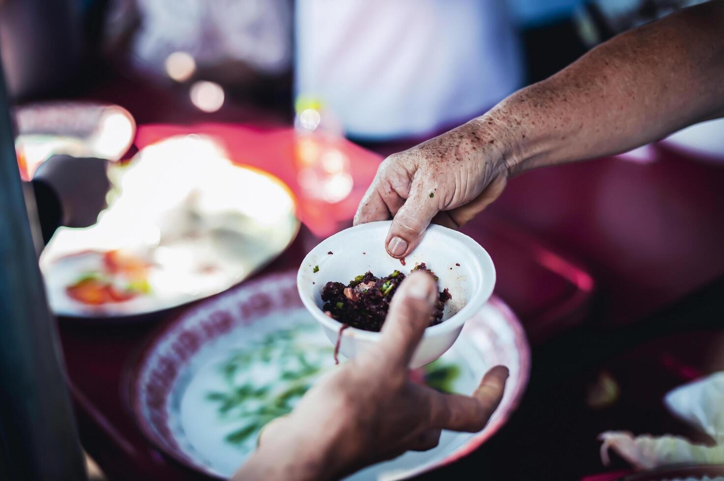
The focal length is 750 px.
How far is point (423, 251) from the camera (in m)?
0.447
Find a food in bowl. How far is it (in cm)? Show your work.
Pixel: (372, 299)
Endpoints: (324, 303), (448, 293)
Size in the image = √((448 - 324)² + (303 - 293)²) = 124 px
Real size ≈ 7.1 cm
Distance = focal length × real size / size in the image = 750 × 7.1 / 124 = 42.9 cm
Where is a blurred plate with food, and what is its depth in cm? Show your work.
Pixel: (279, 365)
Endpoints: (129, 380), (526, 371)
Size in the image = √((526 - 129)² + (380 - 371)²) = 397 px
Real size ≈ 32.3 cm
Distance = focal length × real size / size in the image = 750 × 32.3 / 397 = 61.0 cm
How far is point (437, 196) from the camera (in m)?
0.451
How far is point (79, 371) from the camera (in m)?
0.605
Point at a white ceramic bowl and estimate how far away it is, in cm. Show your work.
Pixel: (379, 262)
Endpoints: (297, 277), (494, 284)
Size in the image = √((494 - 297)² + (284 - 277)²) = 197 px
Real size ≈ 11.4 cm
Distance = focal length × real size / size in the image = 750 × 11.4 / 197 = 43.4 cm
